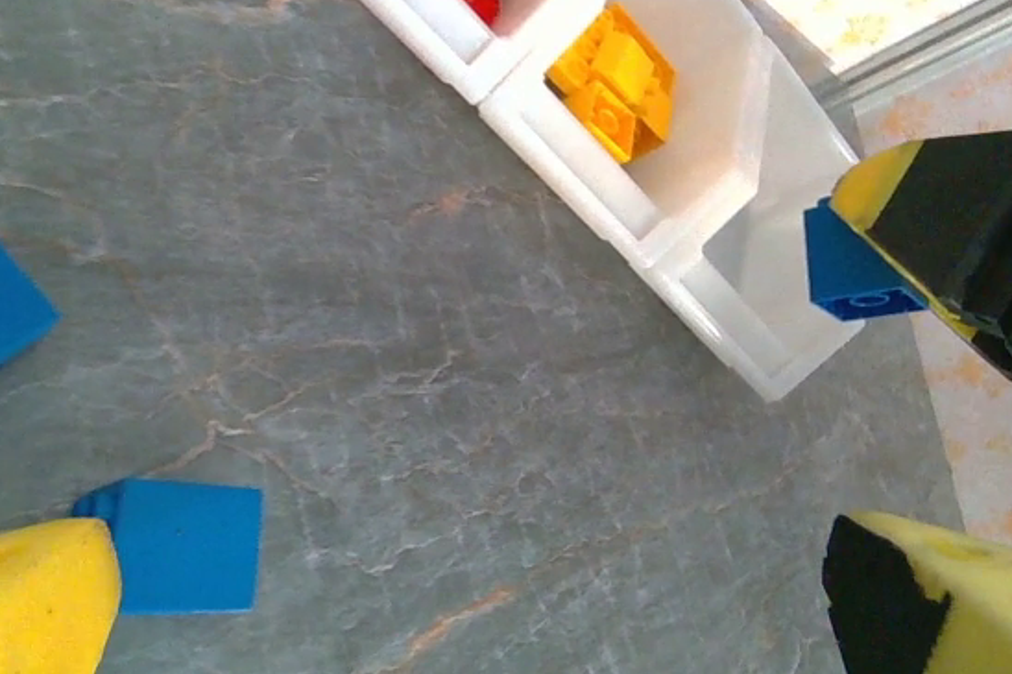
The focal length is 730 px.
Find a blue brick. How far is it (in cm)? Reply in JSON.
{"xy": [183, 536], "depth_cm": 18.6}
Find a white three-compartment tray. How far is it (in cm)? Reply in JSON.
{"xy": [700, 213], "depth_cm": 35.8}
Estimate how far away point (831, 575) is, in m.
0.091
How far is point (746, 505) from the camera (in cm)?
41.1
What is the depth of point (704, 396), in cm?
41.8
